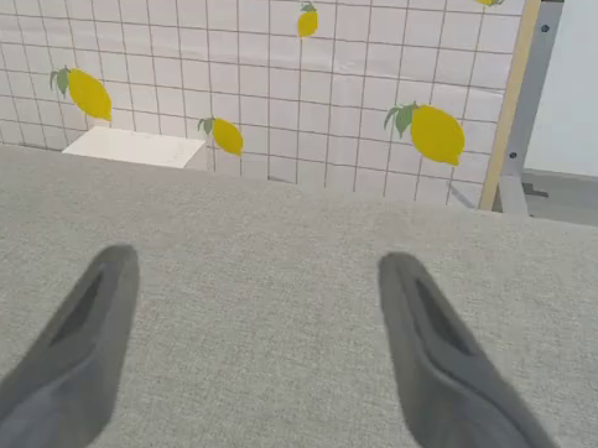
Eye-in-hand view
Let me check the distance from point (x=500, y=6) to point (x=329, y=411). Use cm. Digits only. Answer: 66.0
Point (x=541, y=227) — depth, in cm? Digits only. Answer: 40.7
Tell me the distance from the viewpoint to point (x=230, y=141). Use cm. Digits only. Answer: 96.8
